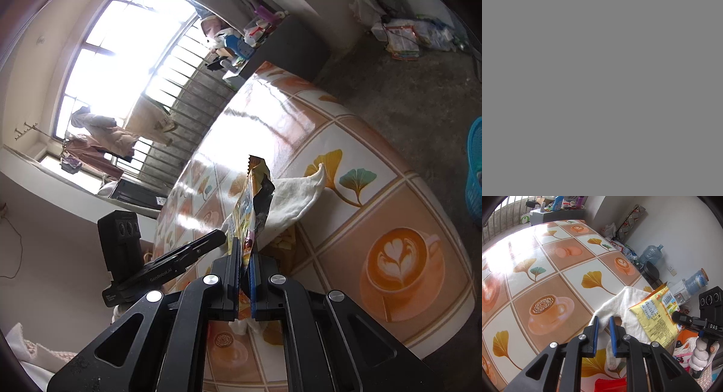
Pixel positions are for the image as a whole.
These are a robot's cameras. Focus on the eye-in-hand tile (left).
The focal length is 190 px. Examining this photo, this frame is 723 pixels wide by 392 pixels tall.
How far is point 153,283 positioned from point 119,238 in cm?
6.7

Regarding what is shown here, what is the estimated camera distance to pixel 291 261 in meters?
0.15

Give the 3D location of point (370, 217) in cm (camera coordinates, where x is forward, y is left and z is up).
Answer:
(11.0, -8.8, -1.3)

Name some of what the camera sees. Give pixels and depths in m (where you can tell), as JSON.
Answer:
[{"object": "packet", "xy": [250, 196], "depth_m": 0.120}, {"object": "cloth", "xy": [292, 196], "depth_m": 0.163}, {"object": "blue basket", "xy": [476, 169]}]

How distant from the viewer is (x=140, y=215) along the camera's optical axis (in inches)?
61.30

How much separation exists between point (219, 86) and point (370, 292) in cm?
246.5

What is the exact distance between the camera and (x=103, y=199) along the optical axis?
1.36 metres

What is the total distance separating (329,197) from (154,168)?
2.79 meters

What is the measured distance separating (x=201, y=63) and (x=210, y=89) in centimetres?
37.5

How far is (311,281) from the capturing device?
0.13 m

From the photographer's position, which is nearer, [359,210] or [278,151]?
[359,210]

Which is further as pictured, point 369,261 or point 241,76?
point 241,76

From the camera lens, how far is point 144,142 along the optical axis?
7.236 ft

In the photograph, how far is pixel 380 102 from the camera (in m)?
0.55

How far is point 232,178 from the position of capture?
11.49 inches

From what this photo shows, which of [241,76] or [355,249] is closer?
[355,249]

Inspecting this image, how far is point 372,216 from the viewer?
10.9cm

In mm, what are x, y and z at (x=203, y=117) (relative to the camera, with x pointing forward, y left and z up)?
(2236, 566, 1067)
